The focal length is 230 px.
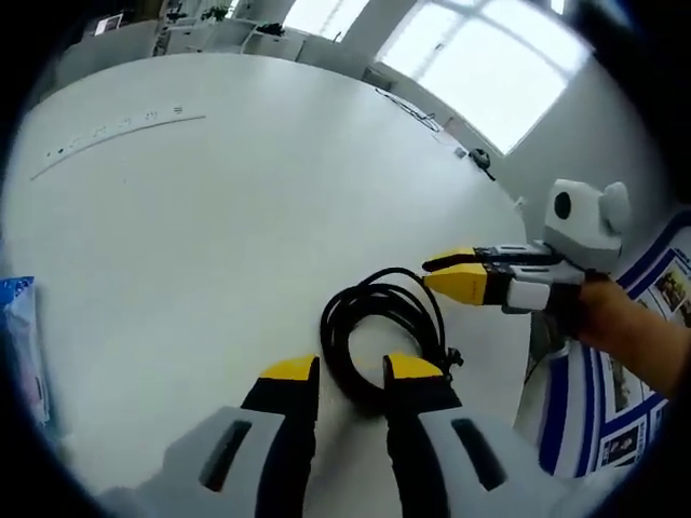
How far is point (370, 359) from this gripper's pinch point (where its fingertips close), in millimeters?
44

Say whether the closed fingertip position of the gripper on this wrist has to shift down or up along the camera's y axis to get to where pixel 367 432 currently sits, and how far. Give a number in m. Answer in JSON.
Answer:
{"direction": "down", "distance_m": 0.068}

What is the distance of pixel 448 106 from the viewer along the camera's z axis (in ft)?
5.43

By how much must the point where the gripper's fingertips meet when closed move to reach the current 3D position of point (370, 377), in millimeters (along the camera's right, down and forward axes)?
(16, 36, 23)

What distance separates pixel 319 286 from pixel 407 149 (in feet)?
1.50

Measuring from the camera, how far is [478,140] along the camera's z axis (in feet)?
5.26

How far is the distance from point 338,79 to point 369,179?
0.78 metres

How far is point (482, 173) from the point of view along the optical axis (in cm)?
101.0

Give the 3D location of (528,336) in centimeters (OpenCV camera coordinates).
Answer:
(32.9, 14.7, 31.0)

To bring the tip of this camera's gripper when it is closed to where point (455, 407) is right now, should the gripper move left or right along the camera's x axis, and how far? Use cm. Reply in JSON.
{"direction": "right", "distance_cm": 4.0}

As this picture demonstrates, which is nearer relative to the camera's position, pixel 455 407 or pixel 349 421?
pixel 455 407

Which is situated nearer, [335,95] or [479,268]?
[479,268]

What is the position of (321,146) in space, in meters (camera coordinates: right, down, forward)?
(-0.044, -0.159, 0.298)

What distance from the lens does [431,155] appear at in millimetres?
585

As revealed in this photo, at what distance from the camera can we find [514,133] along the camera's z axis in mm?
1390

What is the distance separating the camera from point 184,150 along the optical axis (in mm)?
172

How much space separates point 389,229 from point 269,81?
470 millimetres

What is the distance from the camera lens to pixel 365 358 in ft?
0.51

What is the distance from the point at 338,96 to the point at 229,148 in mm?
478

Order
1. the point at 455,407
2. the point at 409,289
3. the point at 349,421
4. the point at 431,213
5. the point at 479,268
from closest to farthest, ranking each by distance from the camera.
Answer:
the point at 455,407 < the point at 349,421 < the point at 479,268 < the point at 409,289 < the point at 431,213

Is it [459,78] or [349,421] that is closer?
[349,421]

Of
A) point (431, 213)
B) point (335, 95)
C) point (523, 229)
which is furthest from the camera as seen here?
point (523, 229)

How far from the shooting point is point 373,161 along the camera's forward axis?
34.9 cm

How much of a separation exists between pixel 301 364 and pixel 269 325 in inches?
1.96

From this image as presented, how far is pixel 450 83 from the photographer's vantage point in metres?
1.55

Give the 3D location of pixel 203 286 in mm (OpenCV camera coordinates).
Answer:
(-97, 19, 125)

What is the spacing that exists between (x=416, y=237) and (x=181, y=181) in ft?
0.88
